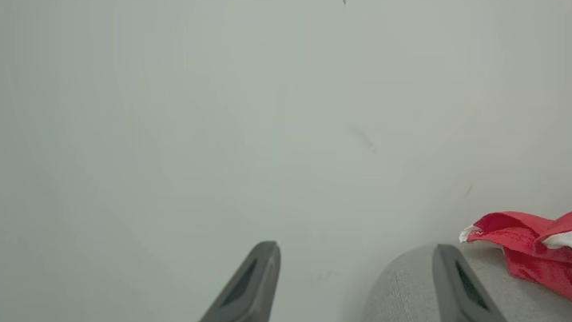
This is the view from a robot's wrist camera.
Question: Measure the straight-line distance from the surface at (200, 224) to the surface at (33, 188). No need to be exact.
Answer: Roughly 221 millimeters

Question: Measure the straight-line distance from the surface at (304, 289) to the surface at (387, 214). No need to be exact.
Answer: Roughly 185 millimeters

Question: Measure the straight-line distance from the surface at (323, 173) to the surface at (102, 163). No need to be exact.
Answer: Roughly 293 millimeters

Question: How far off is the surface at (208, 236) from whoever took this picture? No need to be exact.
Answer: Roughly 592 millimeters

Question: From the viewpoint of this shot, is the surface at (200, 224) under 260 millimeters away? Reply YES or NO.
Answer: NO

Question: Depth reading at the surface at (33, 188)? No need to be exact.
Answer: Roughly 586 millimeters

